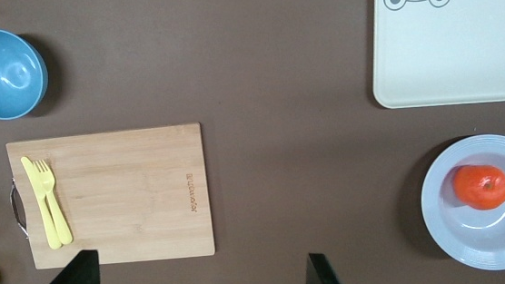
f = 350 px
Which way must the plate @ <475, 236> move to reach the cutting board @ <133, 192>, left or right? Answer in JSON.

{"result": "left"}

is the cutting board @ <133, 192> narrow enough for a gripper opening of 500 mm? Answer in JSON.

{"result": true}

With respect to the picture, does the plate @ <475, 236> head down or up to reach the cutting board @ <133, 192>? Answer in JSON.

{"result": "up"}

